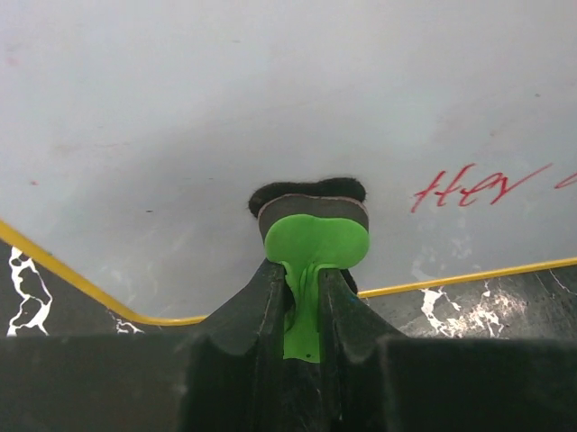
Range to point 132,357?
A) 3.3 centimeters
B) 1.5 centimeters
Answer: A
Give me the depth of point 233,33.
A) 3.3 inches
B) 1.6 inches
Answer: A
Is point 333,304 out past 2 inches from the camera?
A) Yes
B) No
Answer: A
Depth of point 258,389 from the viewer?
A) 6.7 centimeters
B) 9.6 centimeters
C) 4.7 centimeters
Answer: A
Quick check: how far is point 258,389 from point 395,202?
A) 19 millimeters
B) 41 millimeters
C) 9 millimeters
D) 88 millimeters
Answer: D
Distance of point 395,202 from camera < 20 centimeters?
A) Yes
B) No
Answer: A
